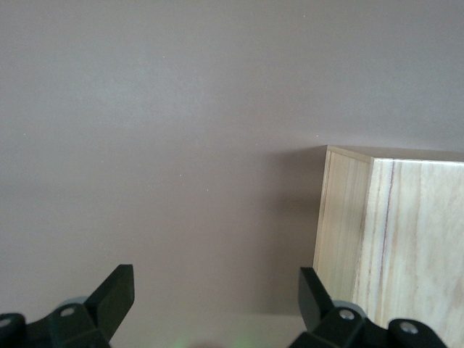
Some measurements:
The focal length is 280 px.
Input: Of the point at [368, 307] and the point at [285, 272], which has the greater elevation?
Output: point at [368, 307]
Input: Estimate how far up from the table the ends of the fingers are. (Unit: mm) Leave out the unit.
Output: 447
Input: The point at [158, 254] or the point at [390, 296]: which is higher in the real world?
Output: point at [390, 296]
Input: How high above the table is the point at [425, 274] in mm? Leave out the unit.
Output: 210
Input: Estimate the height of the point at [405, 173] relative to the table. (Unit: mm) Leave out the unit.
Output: 211
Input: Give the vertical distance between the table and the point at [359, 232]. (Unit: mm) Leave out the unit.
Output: 200
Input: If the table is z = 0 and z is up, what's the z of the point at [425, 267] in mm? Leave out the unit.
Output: 210
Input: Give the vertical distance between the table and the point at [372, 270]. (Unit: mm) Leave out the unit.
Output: 211
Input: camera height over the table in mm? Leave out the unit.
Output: 596
